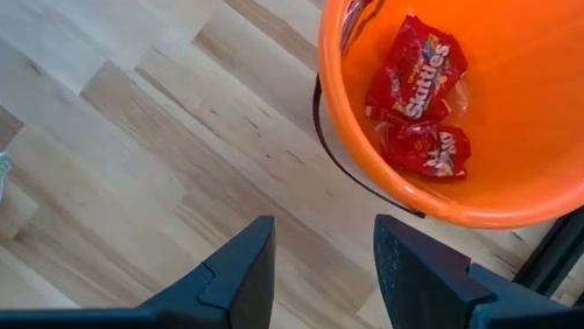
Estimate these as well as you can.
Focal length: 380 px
Please give distance of the orange bucket at [519, 83] from the spot at [445, 149]. -> 0.066 m.
Give me the range from the camera to the orange bucket at [519, 83]. -> 0.257 m.
Less than 0.2 m between the lens and the spot at [216, 203]? -> No.
Work out how far the spot at [212, 30] is from the camera's viewpoint. -> 0.309 m.
Work out how far the spot at [445, 149] is from the camera's viewpoint. -> 0.267 m.
From the camera, how far is the spot at [124, 40]? -> 0.307 m.
Using depth, how far is the spot at [363, 222] from the spot at [303, 107]? -> 0.106 m.
